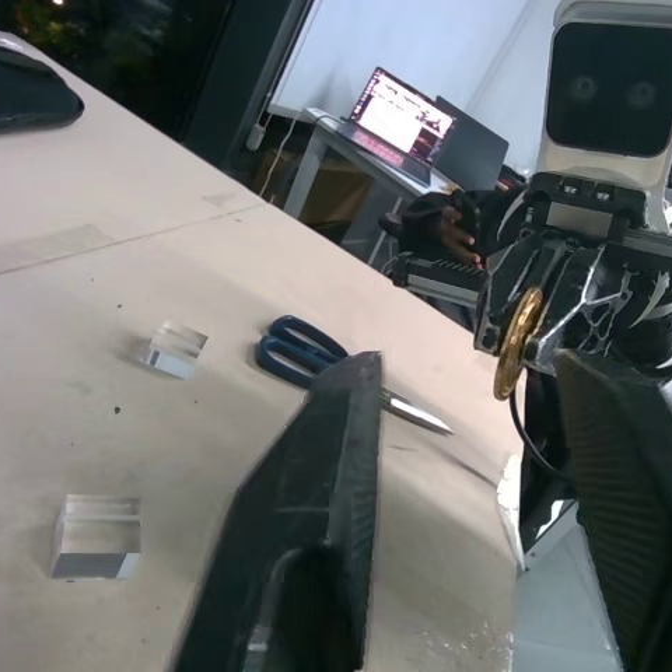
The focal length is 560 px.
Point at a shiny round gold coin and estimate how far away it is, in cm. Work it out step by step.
Pixel: (522, 325)
Endpoints: (498, 397), (535, 287)
Apparent size = √((535 - 498)² + (397 - 287)²) = 116 px
Physical size ≈ 3.1 cm
Depth = focal length · physical size / apparent size = 560 · 3.1 / 116 = 15.0 cm
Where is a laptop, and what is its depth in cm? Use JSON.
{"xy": [395, 122], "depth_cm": 170.4}
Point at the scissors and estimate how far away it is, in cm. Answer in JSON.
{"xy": [311, 350], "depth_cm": 44.0}
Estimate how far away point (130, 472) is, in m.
0.271
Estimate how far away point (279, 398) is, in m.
0.382
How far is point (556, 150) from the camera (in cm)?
18.9
